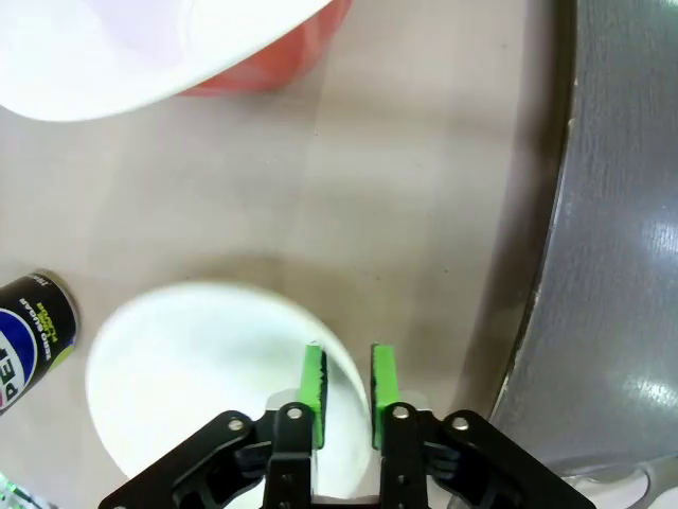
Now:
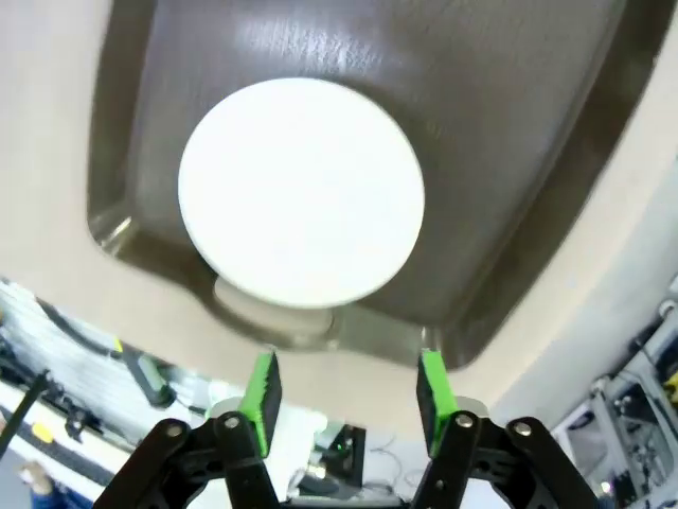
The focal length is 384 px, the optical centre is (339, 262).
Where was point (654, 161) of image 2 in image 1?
out of view
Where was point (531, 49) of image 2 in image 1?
out of view
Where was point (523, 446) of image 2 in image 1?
on the gripper
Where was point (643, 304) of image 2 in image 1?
out of view
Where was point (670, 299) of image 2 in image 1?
out of view
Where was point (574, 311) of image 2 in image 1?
out of view
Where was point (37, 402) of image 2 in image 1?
out of view
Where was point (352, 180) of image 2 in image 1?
out of view
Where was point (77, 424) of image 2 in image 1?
out of view
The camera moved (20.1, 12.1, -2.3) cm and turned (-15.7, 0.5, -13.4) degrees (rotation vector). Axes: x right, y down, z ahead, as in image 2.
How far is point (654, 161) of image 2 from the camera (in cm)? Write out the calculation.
Match in image 1: out of view, so can't triangulate
Depth ≈ 18.5 cm
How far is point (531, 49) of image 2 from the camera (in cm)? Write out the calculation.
Match in image 1: out of view, so can't triangulate
Depth ≈ 16.1 cm
